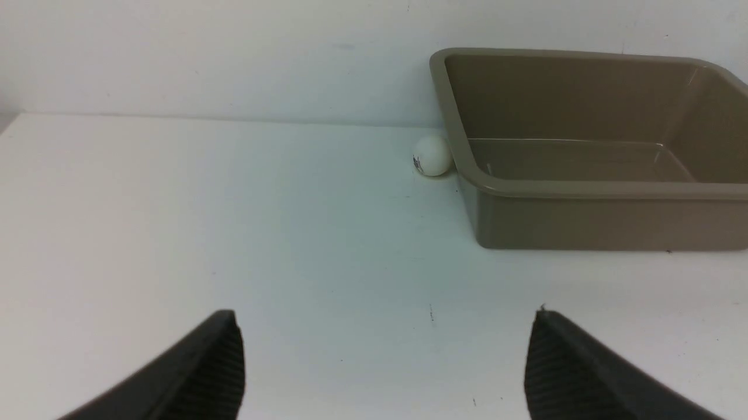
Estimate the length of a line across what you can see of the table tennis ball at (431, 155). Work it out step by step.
Real span ≈ 3.9 cm
Endpoints: (425, 136), (438, 175)
Apparent span = √((438 - 425)² + (175 - 136)²) = 41 px
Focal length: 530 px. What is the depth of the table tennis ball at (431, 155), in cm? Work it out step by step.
Distance = focal length · real span / apparent span = 530 · 3.9 / 41 = 50.4 cm
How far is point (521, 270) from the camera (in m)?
0.437
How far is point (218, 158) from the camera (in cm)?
52.5
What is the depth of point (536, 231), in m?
0.424
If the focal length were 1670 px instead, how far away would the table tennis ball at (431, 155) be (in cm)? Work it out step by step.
Distance = focal length · real span / apparent span = 1670 · 3.9 / 41 = 158.9 cm
